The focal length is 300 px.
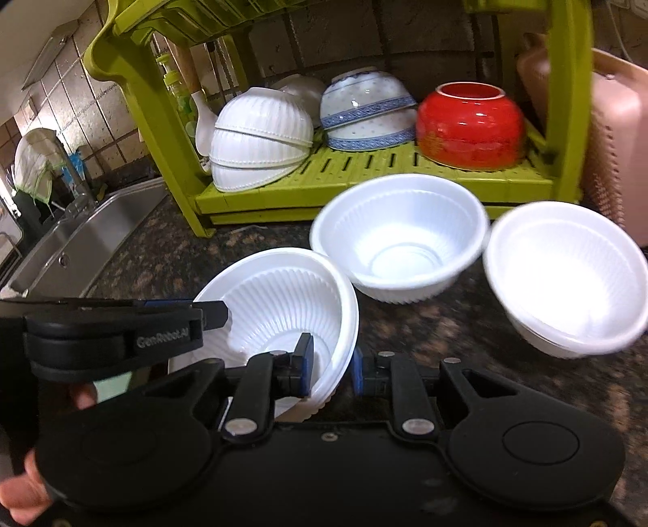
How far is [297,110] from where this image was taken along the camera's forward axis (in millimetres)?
295

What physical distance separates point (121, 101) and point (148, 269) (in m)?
0.554

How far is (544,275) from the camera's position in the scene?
187 mm

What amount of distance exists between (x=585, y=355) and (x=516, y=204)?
6.53 inches

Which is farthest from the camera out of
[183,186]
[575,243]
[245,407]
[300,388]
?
[183,186]

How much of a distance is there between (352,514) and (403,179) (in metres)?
0.251

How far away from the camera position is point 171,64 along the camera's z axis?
0.422m

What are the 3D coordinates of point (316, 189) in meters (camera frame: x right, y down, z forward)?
(-0.015, -0.074, 0.286)

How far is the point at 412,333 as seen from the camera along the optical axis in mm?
211

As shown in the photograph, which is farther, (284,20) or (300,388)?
(284,20)

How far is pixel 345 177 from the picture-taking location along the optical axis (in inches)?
11.27

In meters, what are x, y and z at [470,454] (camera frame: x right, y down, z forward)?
(0.026, 0.035, 0.044)

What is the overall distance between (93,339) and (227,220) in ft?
0.978

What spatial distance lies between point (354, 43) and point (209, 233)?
378mm

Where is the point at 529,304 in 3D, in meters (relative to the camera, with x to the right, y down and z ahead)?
(0.140, 0.027, 0.181)

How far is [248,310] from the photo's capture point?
0.193m

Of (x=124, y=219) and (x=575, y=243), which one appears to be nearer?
(x=575, y=243)

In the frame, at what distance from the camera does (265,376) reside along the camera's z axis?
0.079 metres

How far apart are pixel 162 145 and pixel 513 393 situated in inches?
14.15

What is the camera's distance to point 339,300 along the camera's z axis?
145 millimetres

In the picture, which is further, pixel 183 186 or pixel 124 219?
pixel 124 219

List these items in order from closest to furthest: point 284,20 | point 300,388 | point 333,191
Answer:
point 300,388 → point 333,191 → point 284,20

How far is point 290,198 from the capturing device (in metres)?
0.301
